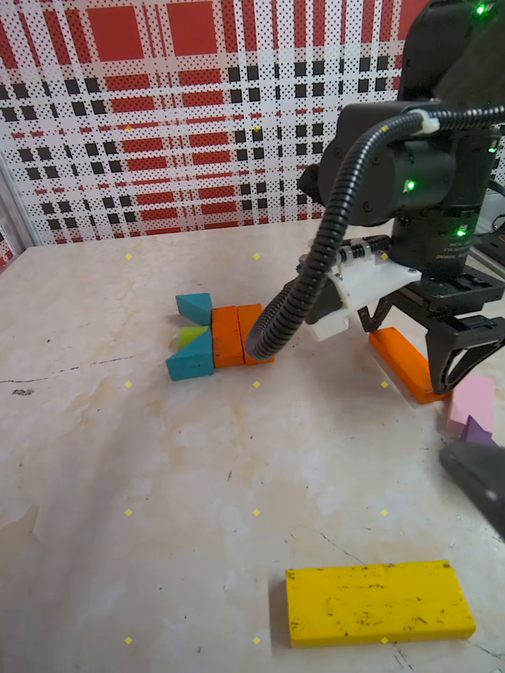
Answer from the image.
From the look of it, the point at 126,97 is 53.1 cm from the camera.
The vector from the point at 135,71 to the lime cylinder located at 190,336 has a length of 46.8 cm.
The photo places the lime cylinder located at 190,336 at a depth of 38.6 cm.
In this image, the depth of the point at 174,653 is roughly 21.3 cm.
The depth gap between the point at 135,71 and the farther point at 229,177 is 12.2 cm.
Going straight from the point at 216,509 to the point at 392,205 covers 22.9 cm.
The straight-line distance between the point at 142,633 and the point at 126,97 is 66.3 cm.
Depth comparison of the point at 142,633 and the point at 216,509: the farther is the point at 216,509.
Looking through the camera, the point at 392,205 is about 18.1 cm away.
